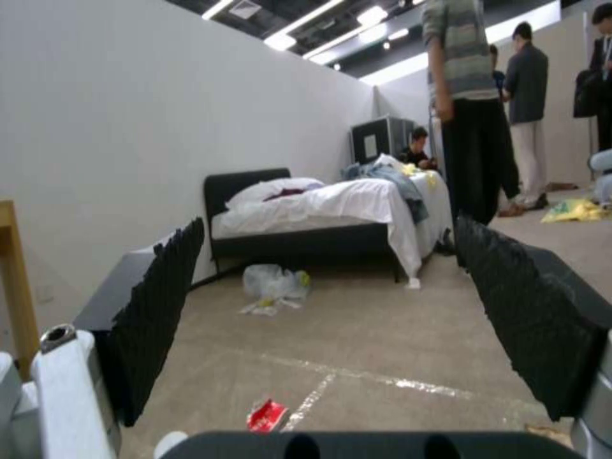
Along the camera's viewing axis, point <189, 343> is 72.2 in out.
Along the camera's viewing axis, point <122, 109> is 102.3 in out.
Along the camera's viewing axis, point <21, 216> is 80.0 in out.
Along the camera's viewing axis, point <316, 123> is 191.9 in out.
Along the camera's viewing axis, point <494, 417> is 35.6 in out.
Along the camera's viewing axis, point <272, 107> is 161.3 in out.
